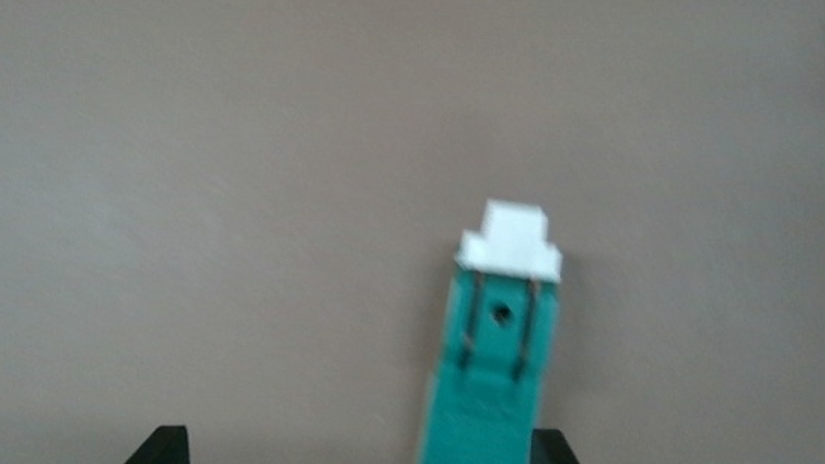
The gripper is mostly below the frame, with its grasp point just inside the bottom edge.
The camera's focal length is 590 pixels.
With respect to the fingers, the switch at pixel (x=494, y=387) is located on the right.
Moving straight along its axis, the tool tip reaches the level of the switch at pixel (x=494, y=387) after 8 cm.
